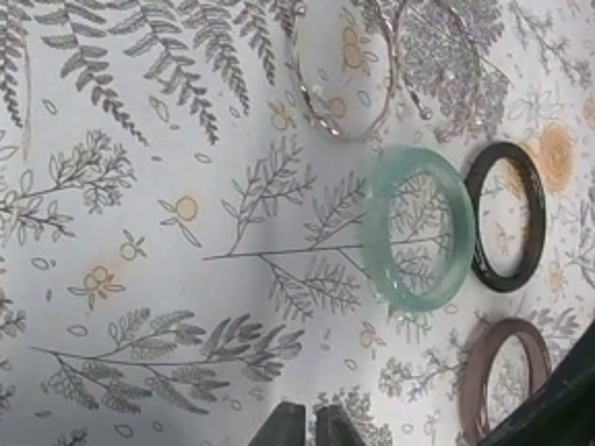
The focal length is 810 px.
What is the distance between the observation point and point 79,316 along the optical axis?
0.806 feet

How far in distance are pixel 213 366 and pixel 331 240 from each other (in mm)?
77

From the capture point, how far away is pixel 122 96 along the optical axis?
26.1cm

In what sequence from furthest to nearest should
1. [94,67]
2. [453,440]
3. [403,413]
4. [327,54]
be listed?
[453,440]
[403,413]
[327,54]
[94,67]

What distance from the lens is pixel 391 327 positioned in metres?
0.352

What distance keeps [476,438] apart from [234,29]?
0.230m

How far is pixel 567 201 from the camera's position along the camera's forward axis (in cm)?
47.1

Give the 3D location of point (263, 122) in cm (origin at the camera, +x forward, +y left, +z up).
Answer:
(30.4, 1.2, 3.6)

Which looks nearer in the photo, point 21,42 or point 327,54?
point 21,42

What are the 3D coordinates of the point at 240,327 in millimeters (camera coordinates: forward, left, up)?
(291, 21, -38)

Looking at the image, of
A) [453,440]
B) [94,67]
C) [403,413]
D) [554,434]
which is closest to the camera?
[554,434]

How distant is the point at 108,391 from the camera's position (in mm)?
251

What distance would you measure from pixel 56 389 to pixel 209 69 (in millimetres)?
120

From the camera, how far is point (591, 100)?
0.497m

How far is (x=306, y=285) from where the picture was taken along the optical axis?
31.6 cm

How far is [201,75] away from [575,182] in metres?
0.280

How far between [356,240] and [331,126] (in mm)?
48

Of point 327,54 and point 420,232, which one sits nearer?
point 327,54

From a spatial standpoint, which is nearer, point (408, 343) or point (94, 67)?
point (94, 67)

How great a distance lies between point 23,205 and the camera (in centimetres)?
23.6

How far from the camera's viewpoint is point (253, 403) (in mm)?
293

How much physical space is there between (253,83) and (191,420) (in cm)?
12.3

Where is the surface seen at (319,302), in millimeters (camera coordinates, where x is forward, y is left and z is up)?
(321, -9, -32)
